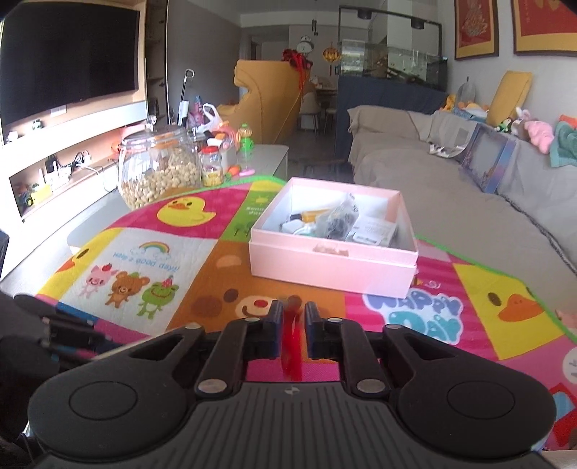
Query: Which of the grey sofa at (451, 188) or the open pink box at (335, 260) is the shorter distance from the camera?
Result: the open pink box
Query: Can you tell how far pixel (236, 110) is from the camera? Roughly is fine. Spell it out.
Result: one hundred ninety-eight centimetres
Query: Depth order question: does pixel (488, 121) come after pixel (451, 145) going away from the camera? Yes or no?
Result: no
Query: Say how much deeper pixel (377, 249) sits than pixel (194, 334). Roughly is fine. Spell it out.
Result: twenty-one centimetres
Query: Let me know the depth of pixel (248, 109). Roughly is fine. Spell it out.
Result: one hundred ninety-four centimetres
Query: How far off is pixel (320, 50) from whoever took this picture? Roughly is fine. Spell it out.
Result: four hundred forty-four centimetres
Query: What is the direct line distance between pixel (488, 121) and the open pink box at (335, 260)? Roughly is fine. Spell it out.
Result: one hundred fifty centimetres
